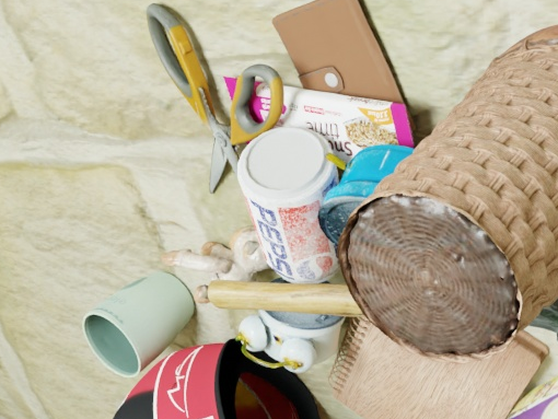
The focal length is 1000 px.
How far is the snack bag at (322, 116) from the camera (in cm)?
82.1
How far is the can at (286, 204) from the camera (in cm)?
84.2
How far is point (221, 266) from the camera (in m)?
0.931
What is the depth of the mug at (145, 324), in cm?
110.4
